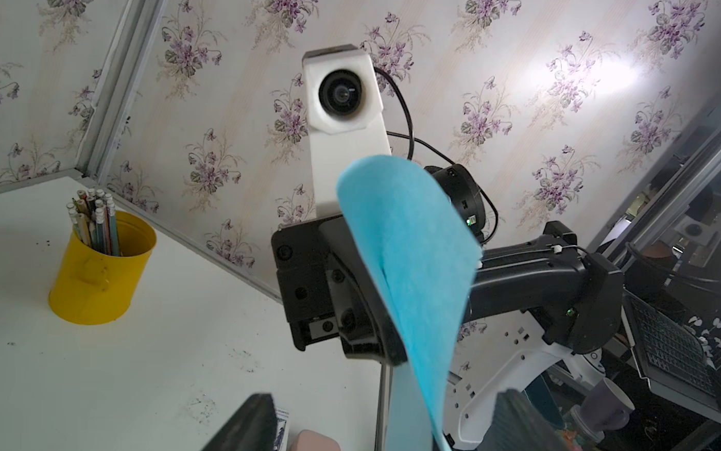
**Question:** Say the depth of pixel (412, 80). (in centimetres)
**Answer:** 69.9 cm

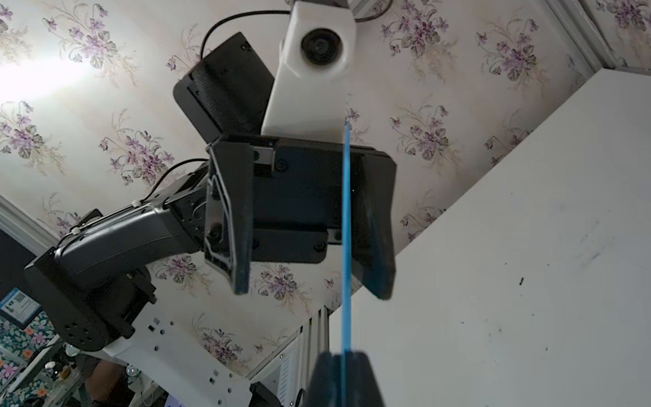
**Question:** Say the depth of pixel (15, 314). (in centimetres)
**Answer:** 90.1 cm

